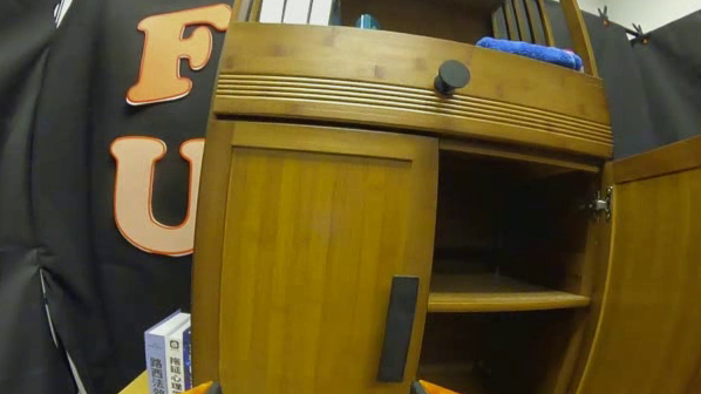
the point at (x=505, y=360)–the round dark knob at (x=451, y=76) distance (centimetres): 65.1
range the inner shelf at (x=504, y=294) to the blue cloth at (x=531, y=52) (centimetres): 40.9
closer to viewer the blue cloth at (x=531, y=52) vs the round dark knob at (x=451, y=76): round dark knob
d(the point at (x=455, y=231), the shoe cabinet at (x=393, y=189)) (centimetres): 39.3
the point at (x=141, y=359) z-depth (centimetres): 81.4
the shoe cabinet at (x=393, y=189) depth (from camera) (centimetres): 42.7
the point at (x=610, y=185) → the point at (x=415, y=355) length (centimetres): 37.3
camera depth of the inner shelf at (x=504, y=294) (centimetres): 48.9
